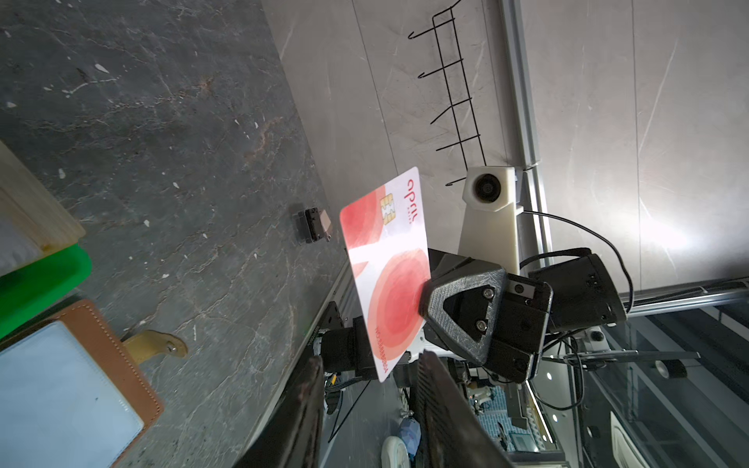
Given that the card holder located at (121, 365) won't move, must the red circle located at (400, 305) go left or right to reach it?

Left.

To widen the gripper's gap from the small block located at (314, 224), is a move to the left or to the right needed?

Right.

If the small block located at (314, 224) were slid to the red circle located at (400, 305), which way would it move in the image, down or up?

Down.

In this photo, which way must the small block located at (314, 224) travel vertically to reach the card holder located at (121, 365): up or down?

Down.

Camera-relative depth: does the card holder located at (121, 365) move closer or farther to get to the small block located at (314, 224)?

Farther.

